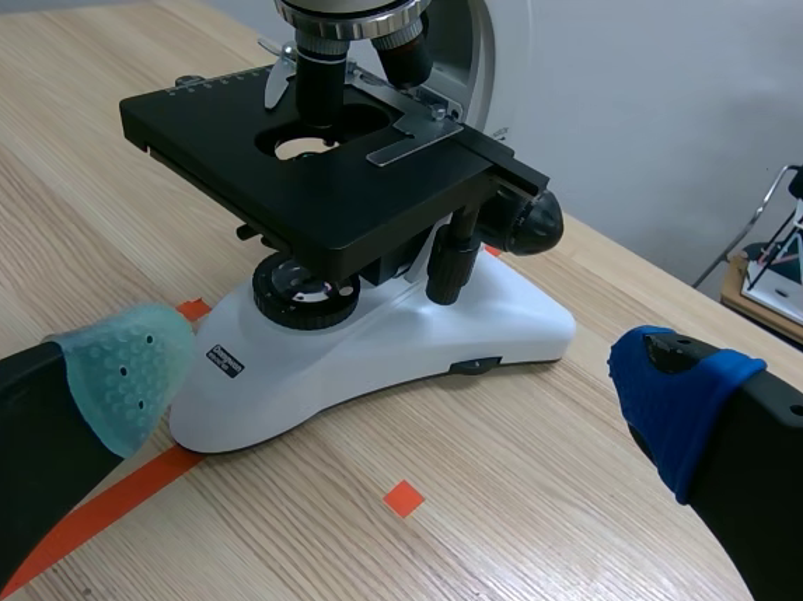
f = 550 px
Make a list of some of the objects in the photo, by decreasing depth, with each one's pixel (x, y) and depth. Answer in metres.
1. orange square sticker: [404, 499], 0.338 m
2. white and black microscope: [376, 164], 0.249 m

